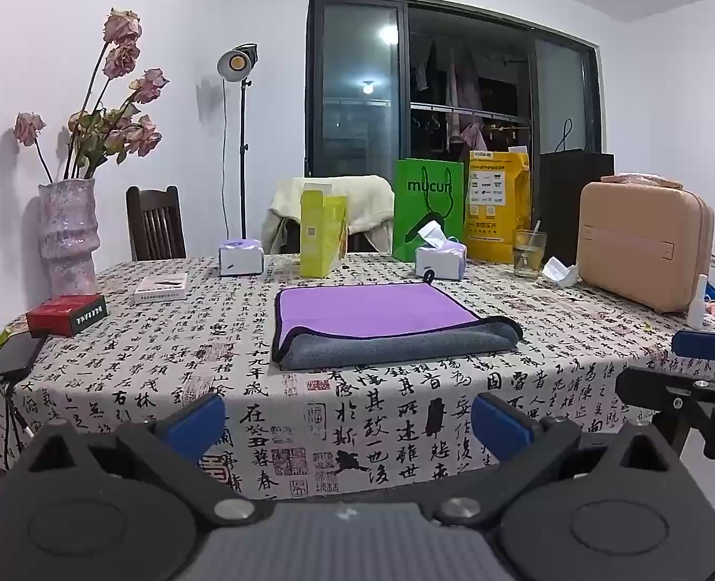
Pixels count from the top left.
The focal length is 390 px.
Question: Say how far the spot at pixel x=534, y=269 is from the green bag seen at x=426, y=204. Round it. Write "null" for anything that's not in the picture.
Answer: 0.32 meters

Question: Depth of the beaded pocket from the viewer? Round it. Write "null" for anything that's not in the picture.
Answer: null

Question: Is the spot at pixel x=497, y=389 nearer than 0.6 meters to the camera or not?
Answer: yes

Question: Can you tell how far the spot at pixel x=524, y=33 is from the camera? Round it.
Answer: 2.35 meters

Question: Point to a pink case, then give the depth in m. Write "null" for anything that's not in the picture.
Answer: x=644, y=245, 0.59 meters

Question: Any yellow-green carton in view?
Answer: yes

Question: Quick one: the spot at pixel x=631, y=160 or the red box, which is farther out from the camera? Write "null" for anything that's not in the picture.
Answer: the spot at pixel x=631, y=160

